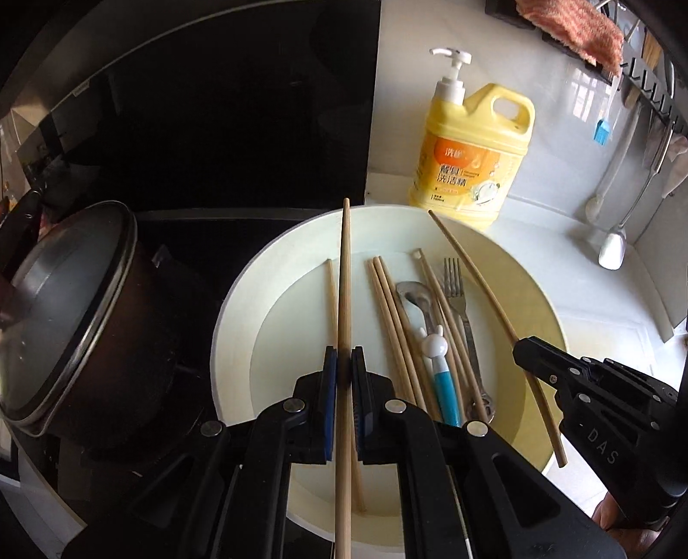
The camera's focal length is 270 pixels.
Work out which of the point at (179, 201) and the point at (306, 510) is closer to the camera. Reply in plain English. Of the point at (179, 201) and the point at (306, 510), the camera is closer to the point at (306, 510).
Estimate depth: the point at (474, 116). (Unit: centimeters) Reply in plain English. The distance between the camera and the point at (474, 116) comes out to 22.3 centimeters.
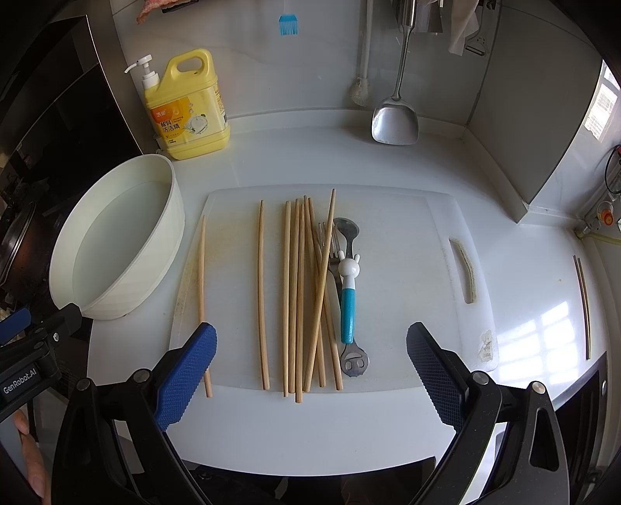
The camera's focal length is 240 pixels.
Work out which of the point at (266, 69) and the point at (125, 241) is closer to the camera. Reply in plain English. Of the point at (266, 69) and the point at (125, 241), the camera is closer to the point at (125, 241).
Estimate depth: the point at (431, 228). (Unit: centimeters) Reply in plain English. The distance between the camera and the point at (431, 228) comes out to 29.4 centimeters.
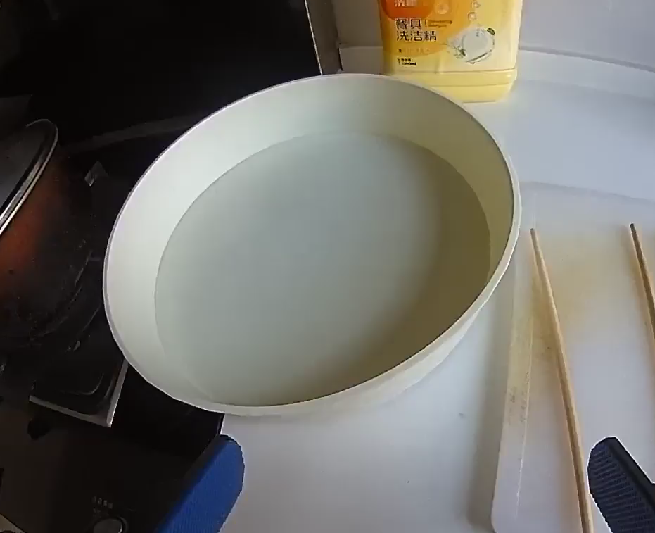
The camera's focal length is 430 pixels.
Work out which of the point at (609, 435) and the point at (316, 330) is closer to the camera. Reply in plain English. Of the point at (609, 435) and the point at (316, 330), the camera is closer to the point at (609, 435).
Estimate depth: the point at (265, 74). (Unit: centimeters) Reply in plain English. The distance between the camera and the point at (265, 74) comes out to 44.0 centimeters.
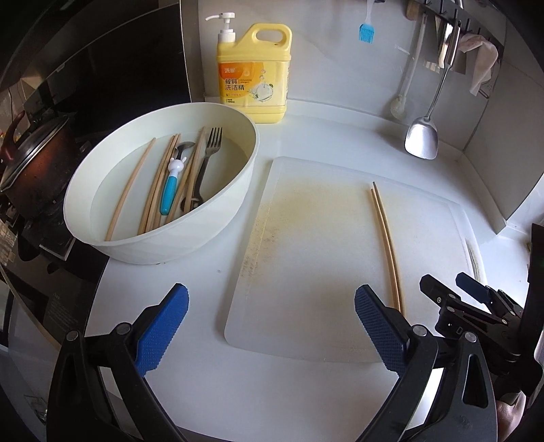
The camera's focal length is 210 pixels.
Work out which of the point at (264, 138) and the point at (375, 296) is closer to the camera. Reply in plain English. Of the point at (264, 138) and the point at (375, 296), the camera is closer to the point at (375, 296).
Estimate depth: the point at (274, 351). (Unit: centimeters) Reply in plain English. The distance between the camera and the point at (274, 351) comes out to 16.4 centimeters.
